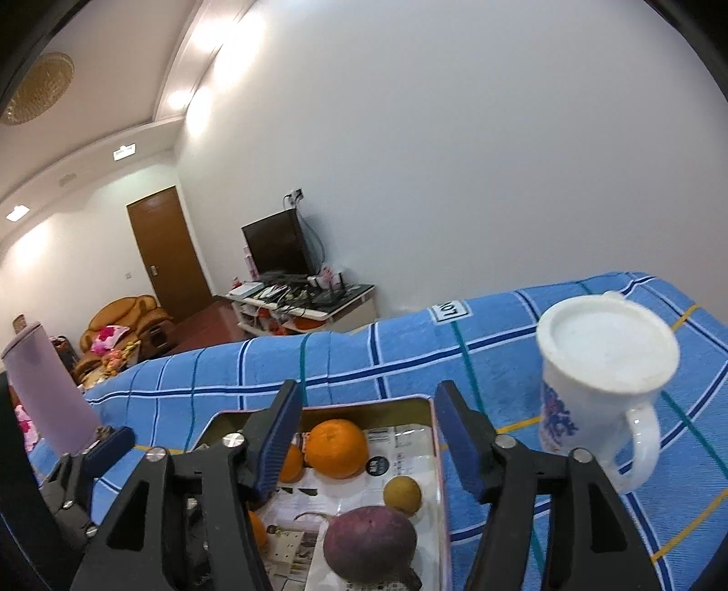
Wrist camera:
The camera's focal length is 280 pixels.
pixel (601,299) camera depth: 5.8 inches
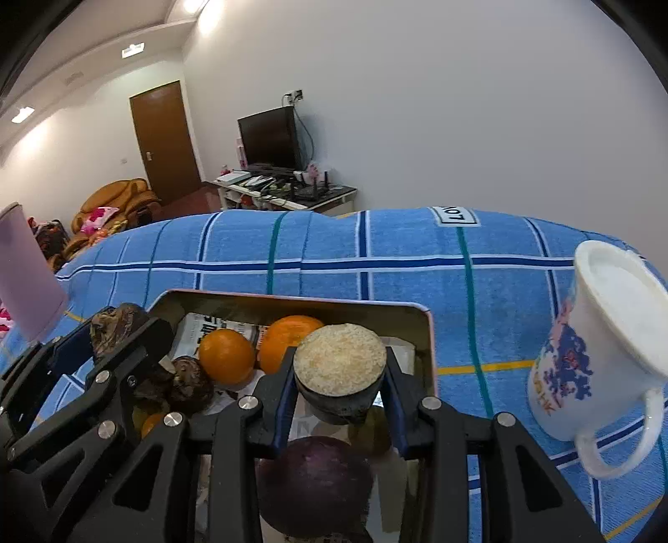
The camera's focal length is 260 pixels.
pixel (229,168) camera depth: 105.2 inches
